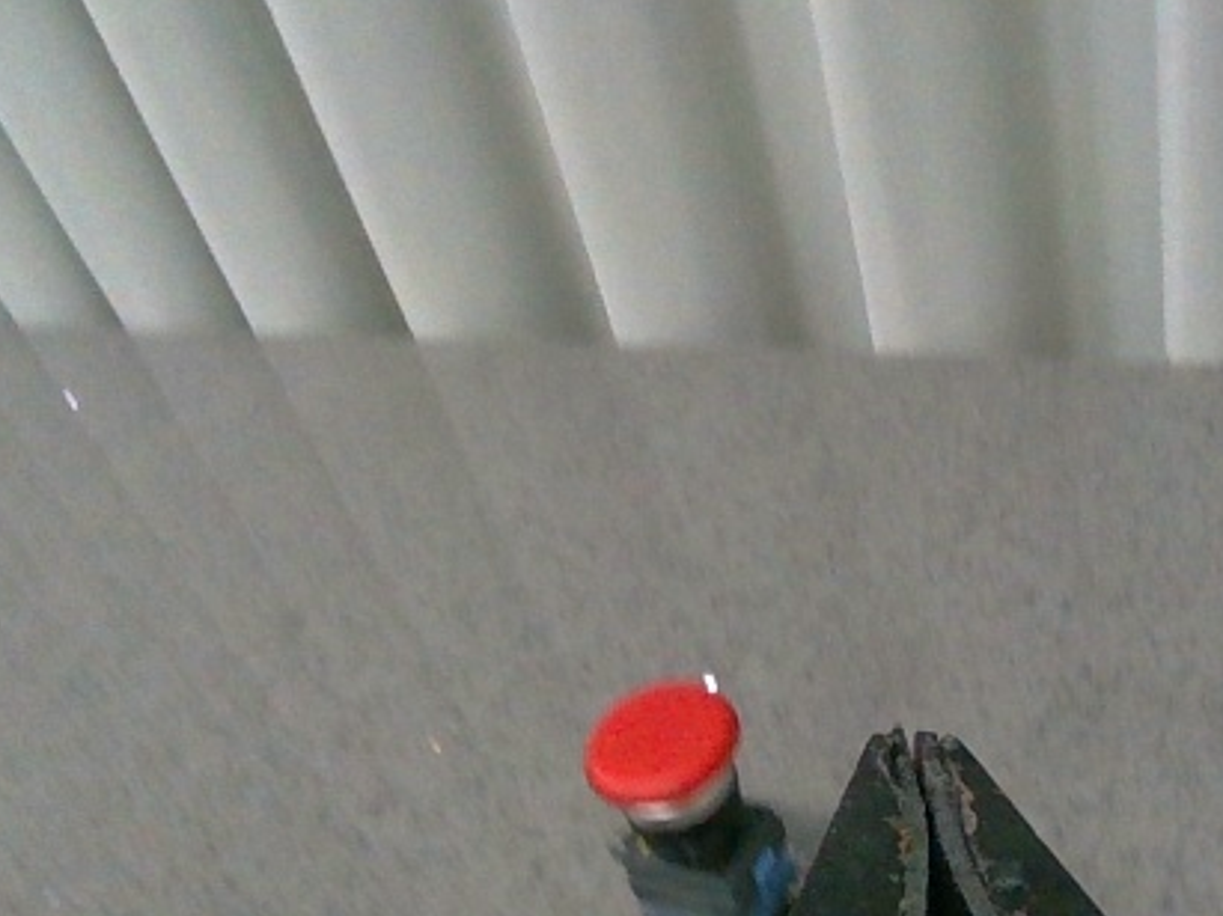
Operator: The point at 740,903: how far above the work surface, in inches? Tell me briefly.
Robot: It's 1.4 in up.
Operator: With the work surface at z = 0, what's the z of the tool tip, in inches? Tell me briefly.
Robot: The tips are 7.9 in up.
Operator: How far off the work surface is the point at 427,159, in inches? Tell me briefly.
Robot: It's 4.5 in up.
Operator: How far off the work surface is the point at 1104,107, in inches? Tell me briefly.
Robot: It's 3.9 in up.
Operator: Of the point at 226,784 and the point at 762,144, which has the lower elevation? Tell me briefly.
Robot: It's the point at 226,784.
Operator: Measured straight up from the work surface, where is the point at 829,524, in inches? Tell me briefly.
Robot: It's 0.0 in up.
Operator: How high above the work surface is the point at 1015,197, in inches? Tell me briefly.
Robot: It's 2.4 in up.
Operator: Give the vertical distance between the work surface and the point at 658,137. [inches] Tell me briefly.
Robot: It's 4.3 in up.
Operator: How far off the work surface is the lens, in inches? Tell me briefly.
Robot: It's 10.8 in up.
